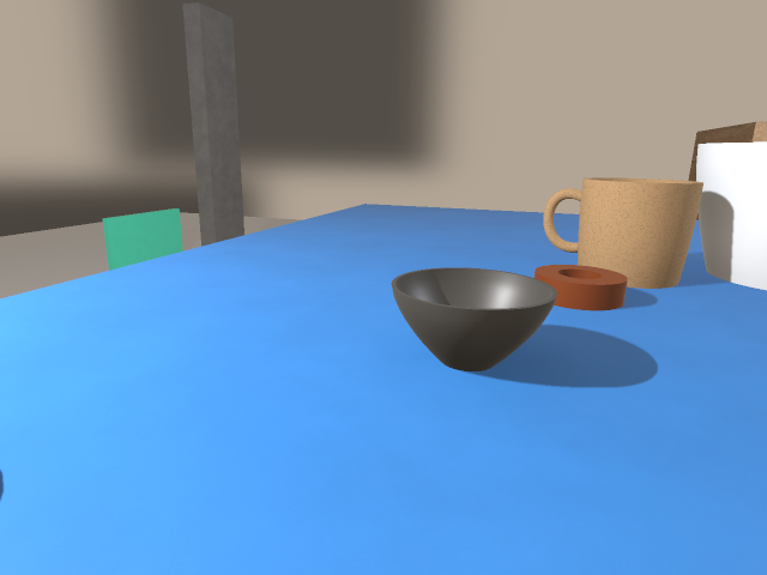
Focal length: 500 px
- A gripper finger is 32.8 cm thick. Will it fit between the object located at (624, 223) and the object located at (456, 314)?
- No.
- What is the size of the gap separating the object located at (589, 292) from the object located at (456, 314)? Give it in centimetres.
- 9.2 cm.
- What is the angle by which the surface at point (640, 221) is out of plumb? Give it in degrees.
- 2°.
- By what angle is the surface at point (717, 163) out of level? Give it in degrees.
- 83°.
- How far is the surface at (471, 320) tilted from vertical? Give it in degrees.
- 18°.
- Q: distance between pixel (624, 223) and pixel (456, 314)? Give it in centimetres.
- 25.9 cm.
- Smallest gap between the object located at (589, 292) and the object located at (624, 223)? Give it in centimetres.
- 2.7 cm.
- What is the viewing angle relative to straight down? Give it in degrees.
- 75°.
